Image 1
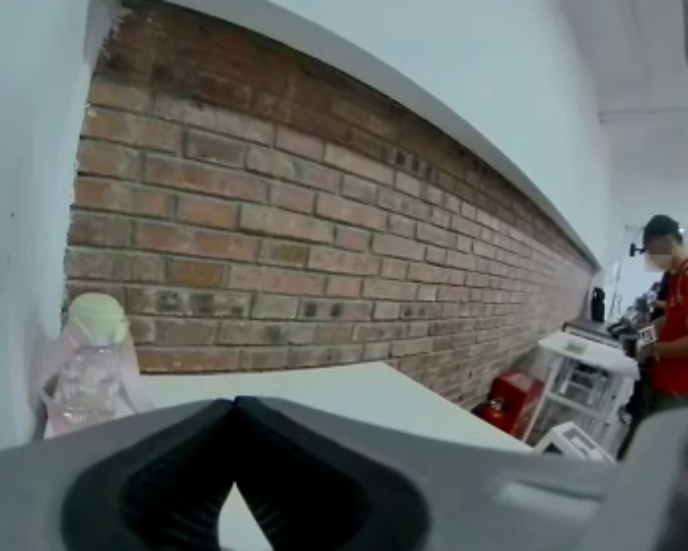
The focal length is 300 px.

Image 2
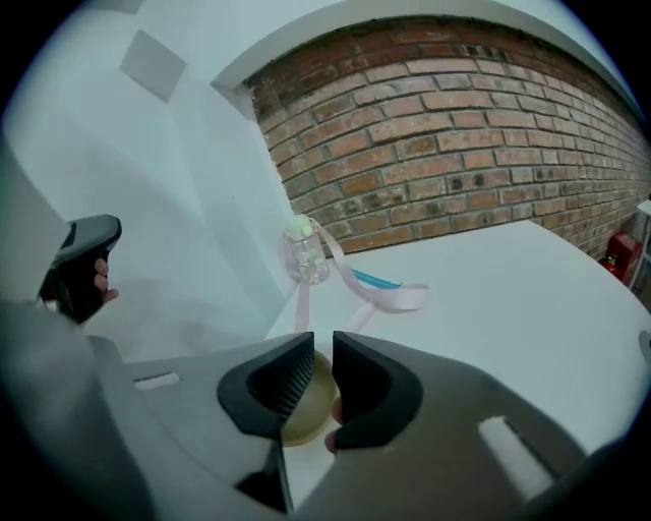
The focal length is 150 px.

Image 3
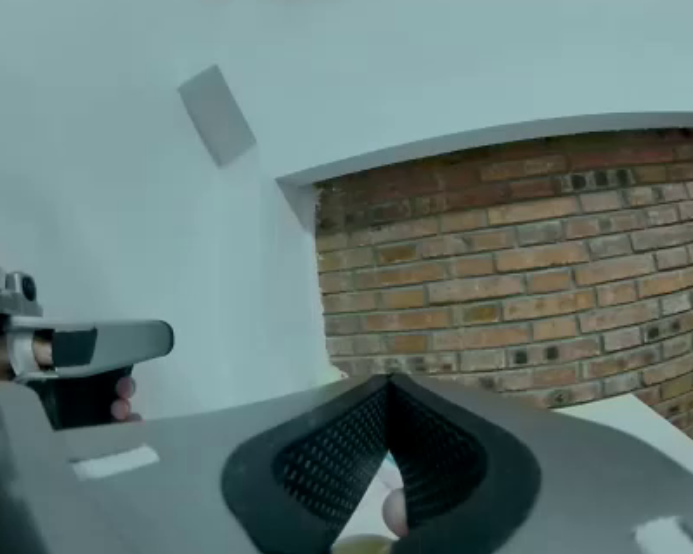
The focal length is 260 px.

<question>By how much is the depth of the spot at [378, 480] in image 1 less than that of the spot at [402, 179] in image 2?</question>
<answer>30.5 cm</answer>
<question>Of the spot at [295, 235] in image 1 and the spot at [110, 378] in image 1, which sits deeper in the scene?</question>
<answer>the spot at [295, 235] in image 1</answer>
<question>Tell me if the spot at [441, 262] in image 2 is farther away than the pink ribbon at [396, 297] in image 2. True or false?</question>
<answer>true</answer>
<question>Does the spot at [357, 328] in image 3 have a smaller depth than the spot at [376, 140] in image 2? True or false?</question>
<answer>false</answer>
